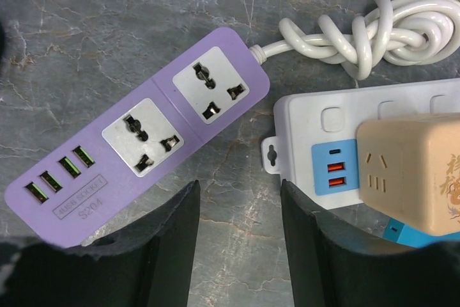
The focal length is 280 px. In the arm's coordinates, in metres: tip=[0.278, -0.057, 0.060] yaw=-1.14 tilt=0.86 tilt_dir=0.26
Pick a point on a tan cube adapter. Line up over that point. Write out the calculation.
Tan cube adapter: at (435, 173)
Going straight down, the gripper lands at: (227, 177)
Gap right in the picture: about 0.086 m
Gap up in the picture: about 0.011 m
Picture right, in the arm's axes = (cos(yaw), sin(yaw)) = (cos(-1.14), sin(-1.14)) = (0.418, -0.909)
Picture up, in the arm's axes = (-sin(yaw), cos(yaw)) = (0.909, 0.418)
Move = gap right * picture right + gap up * picture up = 0.086 * (0.418, -0.909) + 0.011 * (0.909, 0.418) = (0.046, -0.074) m
Target = tip + move = (0.278, -0.057) + (0.046, -0.074) = (0.324, -0.131) m
Length of the move = sqrt(0.046^2 + (-0.074)^2) = 0.087 m
Lined up to begin with (within 0.02 m)? 0.087 >= 0.02, so no
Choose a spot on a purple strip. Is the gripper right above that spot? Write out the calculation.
Purple strip: at (142, 138)
Going straight down, the gripper lands at: (227, 177)
Gap right in the picture: about -0.052 m
Gap up in the picture: about 0.027 m
Picture right, in the arm's axes = (cos(yaw), sin(yaw)) = (cos(-1.14), sin(-1.14)) = (0.418, -0.909)
Picture up, in the arm's axes = (-sin(yaw), cos(yaw)) = (0.909, 0.418)
Move = gap right * picture right + gap up * picture up = -0.052 * (0.418, -0.909) + 0.027 * (0.909, 0.418) = (0.003, 0.059) m
Target = tip + move = (0.278, -0.057) + (0.003, 0.059) = (0.281, 0.002) m
Length of the move = sqrt(0.003^2 + 0.059^2) = 0.059 m
Lined up (within 0.02 m)? 0.059 >= 0.02, so no
